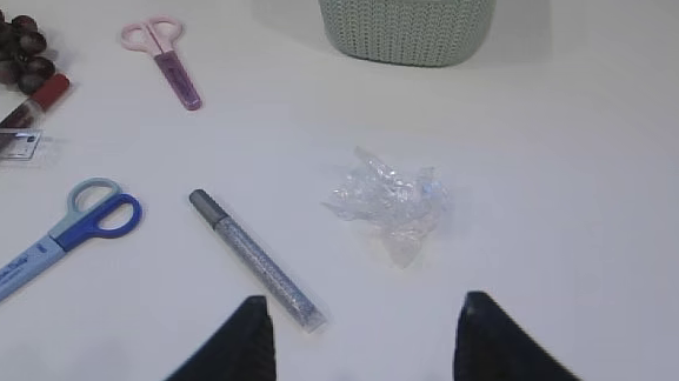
Q1. How far does the hand have to reach forward to get level with the silver pen near (291,296) (m)? Number only.
A1. 0.196

Q2. From fingertips to the blue scissors near (79,226), what's the distance (m)? Number only.
A2. 0.323

Q3. teleop check: sideways distance from claw to the silver pen near (291,296) (m)?
A3. left 0.040

